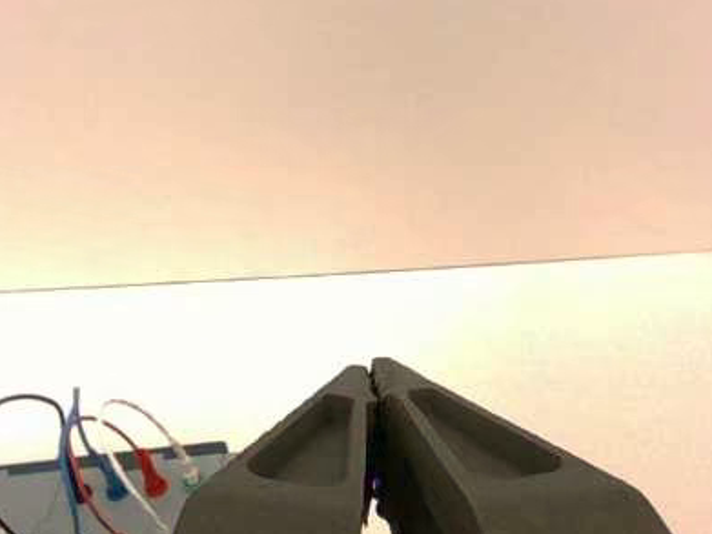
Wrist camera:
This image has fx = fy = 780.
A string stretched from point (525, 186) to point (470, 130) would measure 7 cm.
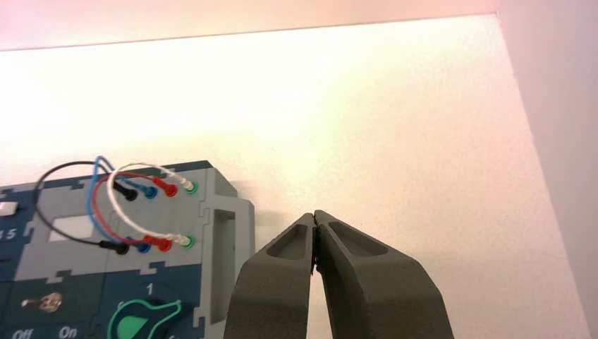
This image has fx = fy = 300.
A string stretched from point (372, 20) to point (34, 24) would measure 58 cm.
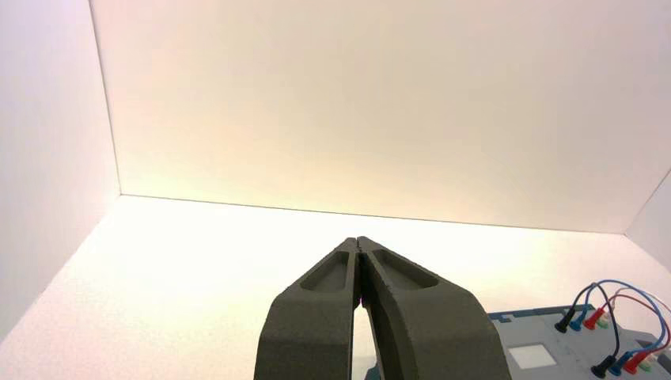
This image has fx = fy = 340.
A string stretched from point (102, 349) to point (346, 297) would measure 43 cm.
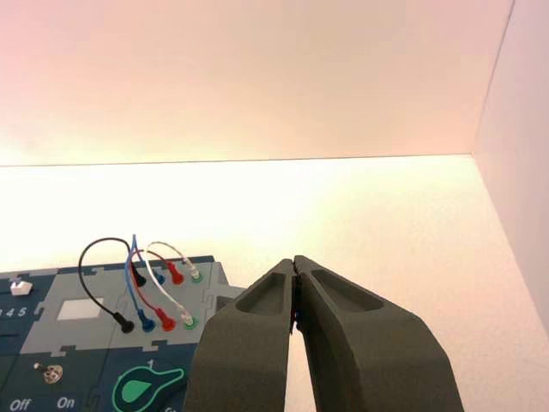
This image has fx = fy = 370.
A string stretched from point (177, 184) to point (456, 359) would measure 51 cm.
